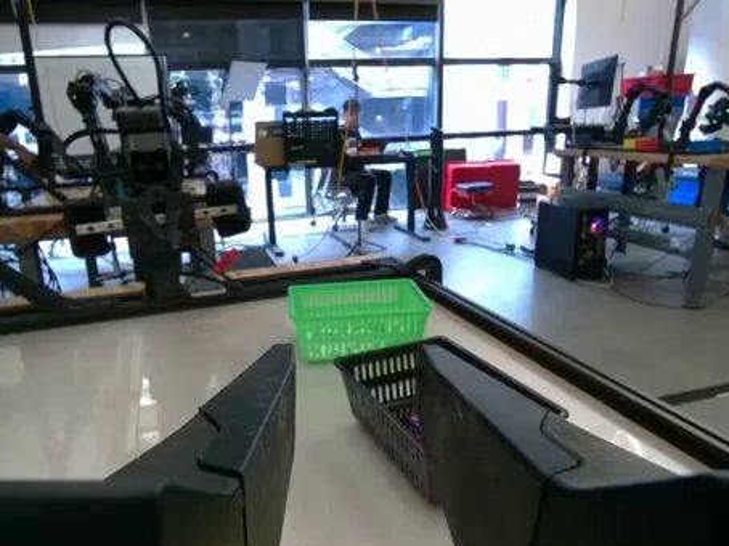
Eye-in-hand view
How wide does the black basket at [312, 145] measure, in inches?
Approx. 16.1 in.
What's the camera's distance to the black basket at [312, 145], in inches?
Approx. 151.2 in.
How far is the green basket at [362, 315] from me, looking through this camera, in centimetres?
Approx. 53.9 cm.
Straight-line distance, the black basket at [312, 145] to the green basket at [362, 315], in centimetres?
Approx. 346.8 cm.
